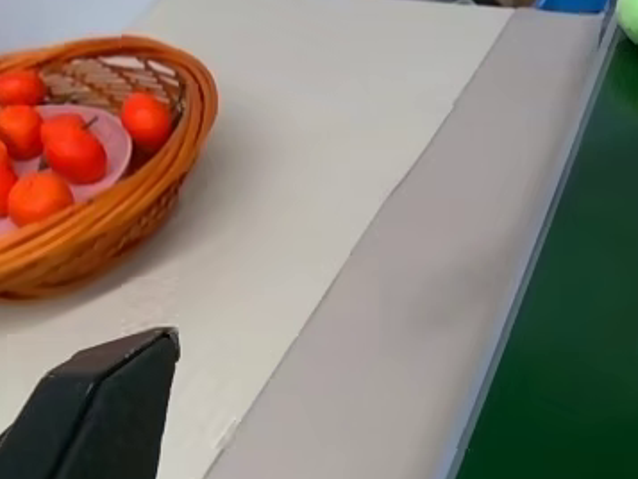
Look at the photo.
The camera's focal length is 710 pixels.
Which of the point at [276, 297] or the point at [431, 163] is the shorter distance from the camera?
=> The point at [276, 297]
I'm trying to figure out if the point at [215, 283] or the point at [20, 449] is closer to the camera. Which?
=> The point at [20, 449]
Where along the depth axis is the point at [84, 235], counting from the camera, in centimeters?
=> Roughly 39 centimeters
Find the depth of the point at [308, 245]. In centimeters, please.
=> Roughly 46 centimeters
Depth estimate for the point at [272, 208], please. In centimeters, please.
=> Roughly 50 centimeters
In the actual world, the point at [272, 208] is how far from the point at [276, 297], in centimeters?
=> Roughly 9 centimeters
